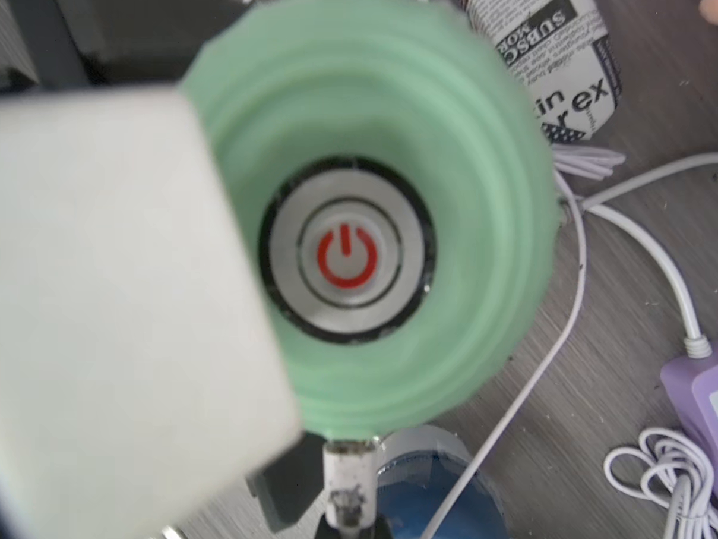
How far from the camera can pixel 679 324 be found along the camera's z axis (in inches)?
10.83

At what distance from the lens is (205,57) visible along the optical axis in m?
0.063

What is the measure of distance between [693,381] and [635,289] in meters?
0.064

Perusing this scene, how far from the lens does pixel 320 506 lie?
0.306 m

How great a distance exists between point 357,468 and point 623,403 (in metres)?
0.284

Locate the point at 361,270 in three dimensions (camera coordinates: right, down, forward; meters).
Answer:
(0.000, 0.000, 0.068)

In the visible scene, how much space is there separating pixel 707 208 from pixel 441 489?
251 millimetres

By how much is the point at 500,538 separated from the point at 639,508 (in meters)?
0.161

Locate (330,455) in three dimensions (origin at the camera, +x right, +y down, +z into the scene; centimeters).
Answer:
(-0.6, 3.5, 7.7)

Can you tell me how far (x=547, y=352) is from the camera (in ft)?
0.935

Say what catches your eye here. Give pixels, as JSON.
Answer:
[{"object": "mint green meat grinder", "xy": [477, 202]}, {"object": "white cable plug", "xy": [350, 486]}]

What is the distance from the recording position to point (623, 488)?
277 mm

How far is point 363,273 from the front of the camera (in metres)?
0.068

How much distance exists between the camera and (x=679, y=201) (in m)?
0.274

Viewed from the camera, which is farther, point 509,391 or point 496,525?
point 509,391

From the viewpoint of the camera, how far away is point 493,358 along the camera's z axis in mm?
68
